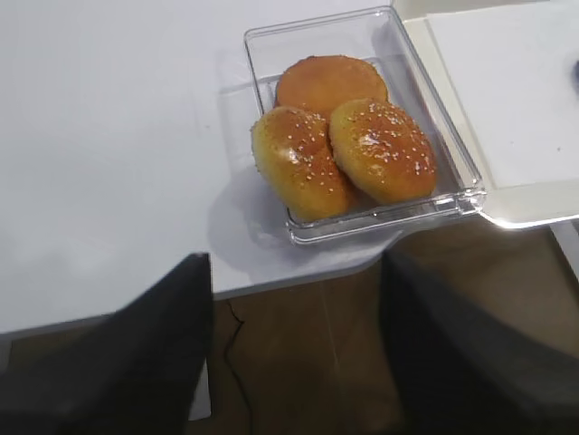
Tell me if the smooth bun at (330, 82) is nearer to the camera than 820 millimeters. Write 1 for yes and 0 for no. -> 1
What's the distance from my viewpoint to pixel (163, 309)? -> Relative to the camera, pixel (163, 309) sits at a depth of 86 millimeters.
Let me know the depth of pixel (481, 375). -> The distance between the lens and pixel (481, 375) is 62 millimeters.
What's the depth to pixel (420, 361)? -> Looking through the camera, pixel (420, 361) is about 90 millimeters away.
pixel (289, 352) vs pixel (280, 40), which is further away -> Between pixel (289, 352) and pixel (280, 40), the more distant from the lens is pixel (289, 352).
